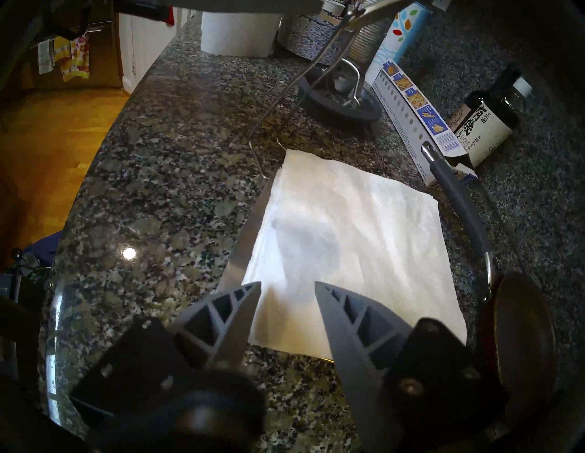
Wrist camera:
The camera sees the spot at x=425, y=28 at a depth of 48.9 cm.
From the spot at x=282, y=108 to the spot at x=322, y=39 it is 23.8 cm.
Given the spot at x=313, y=115 and the spot at x=322, y=39, the farther one from the lens is the spot at x=322, y=39.
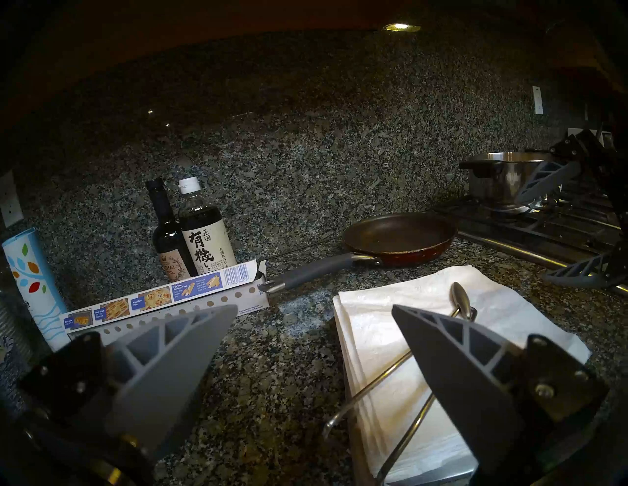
The camera sees the spot at x=199, y=220 at a depth of 36.1 cm.
From the spot at x=365, y=237 to the spot at x=268, y=139 it is 27.7 cm.
Given the spot at x=390, y=393 and the spot at x=365, y=237, the farther one from the lens is the spot at x=365, y=237.
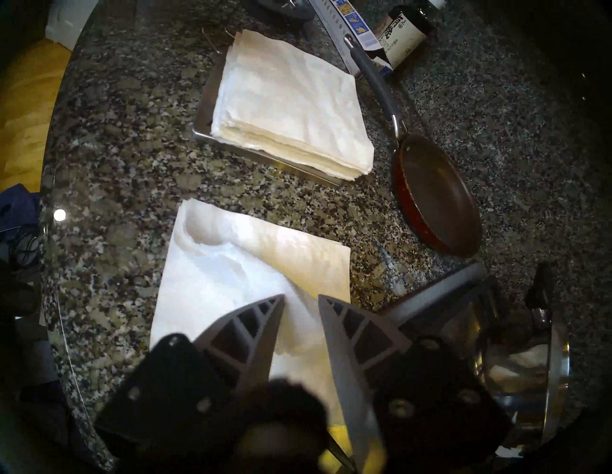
The camera sees the spot at x=147, y=279 at a depth of 15.8 cm.
From the spot at x=353, y=121 to the spot at x=271, y=84 it is 10.7 cm.
Given the spot at x=461, y=34 and the spot at x=353, y=121, the farther one from the lens is the spot at x=461, y=34.
